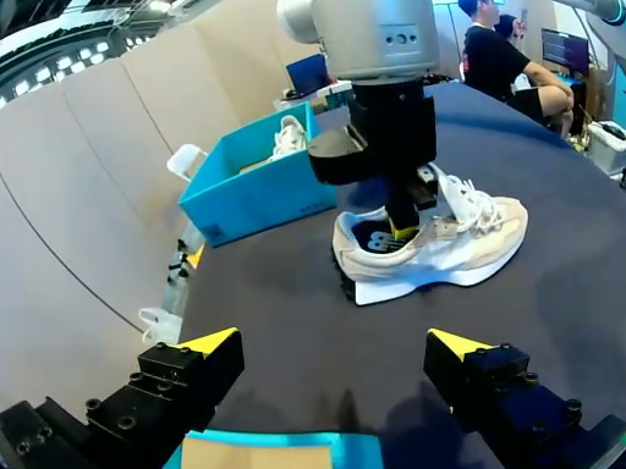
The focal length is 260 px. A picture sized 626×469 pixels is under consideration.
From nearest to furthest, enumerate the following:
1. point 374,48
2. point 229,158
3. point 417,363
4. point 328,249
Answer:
point 374,48
point 417,363
point 328,249
point 229,158

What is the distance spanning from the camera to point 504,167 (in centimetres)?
41.8

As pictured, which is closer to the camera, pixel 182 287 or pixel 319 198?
pixel 319 198

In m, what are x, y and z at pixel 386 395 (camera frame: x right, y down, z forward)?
(0.080, 0.183, 0.244)

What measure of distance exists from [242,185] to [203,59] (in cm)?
253.3

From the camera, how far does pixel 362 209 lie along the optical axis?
1.587ft

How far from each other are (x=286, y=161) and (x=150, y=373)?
16.42 inches

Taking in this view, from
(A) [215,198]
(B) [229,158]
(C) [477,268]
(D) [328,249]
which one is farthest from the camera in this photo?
(B) [229,158]

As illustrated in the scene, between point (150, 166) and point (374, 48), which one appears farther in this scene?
point (150, 166)

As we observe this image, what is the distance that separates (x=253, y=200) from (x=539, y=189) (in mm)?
562

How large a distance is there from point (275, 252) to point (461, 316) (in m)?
0.339

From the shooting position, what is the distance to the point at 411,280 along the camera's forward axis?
0.307 m

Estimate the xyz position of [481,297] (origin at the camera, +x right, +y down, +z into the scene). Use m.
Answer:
(0.216, 0.083, 0.277)

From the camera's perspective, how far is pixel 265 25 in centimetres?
175.9

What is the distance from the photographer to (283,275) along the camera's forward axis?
43.8cm

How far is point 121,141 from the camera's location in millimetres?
1556

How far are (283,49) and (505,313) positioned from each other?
252.6cm

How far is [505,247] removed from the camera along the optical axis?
0.265 m

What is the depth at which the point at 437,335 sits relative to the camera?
0.091m

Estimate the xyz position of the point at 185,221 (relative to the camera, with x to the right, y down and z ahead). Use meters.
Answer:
(-1.248, -0.125, 2.305)

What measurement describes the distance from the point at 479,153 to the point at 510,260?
0.308m

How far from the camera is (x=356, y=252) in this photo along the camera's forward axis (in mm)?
290

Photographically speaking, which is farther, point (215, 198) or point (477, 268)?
point (215, 198)
